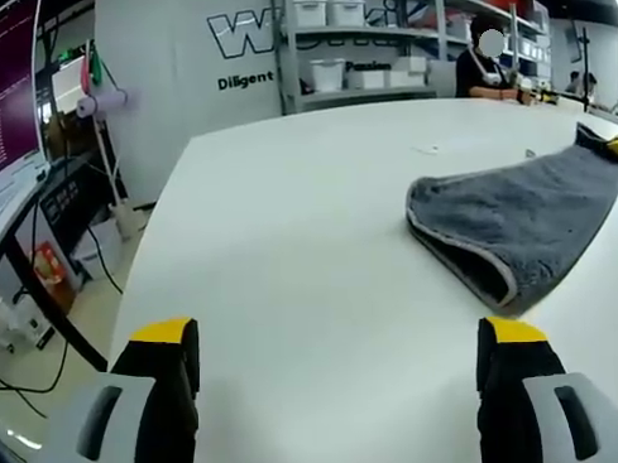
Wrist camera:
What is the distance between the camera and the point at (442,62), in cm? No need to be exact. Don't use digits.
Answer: one hundred thirty-four centimetres
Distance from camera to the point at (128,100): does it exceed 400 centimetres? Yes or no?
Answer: no
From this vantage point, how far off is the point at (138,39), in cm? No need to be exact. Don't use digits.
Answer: one hundred fifty centimetres
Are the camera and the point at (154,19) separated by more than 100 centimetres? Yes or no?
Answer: yes
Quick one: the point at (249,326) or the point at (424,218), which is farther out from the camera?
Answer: the point at (424,218)
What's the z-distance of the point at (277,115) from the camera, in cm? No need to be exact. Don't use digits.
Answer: two hundred forty centimetres
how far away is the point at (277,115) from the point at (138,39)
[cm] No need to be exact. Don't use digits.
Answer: one hundred fifty-eight centimetres
